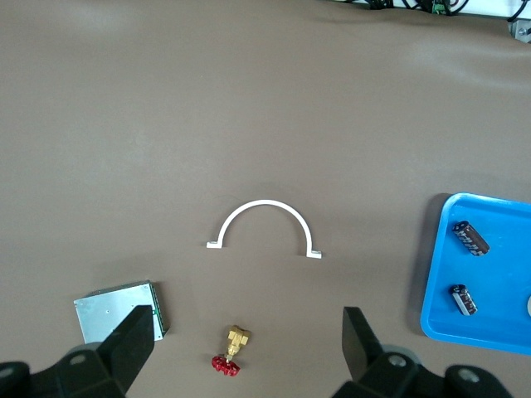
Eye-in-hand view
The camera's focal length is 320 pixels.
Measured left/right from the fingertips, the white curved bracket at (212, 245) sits 84 mm left.
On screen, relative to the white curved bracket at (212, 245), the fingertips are lower.
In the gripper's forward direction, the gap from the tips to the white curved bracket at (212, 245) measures 378 mm.
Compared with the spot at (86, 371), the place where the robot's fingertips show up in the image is higher.
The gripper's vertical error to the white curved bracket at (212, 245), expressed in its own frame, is 43 mm down.
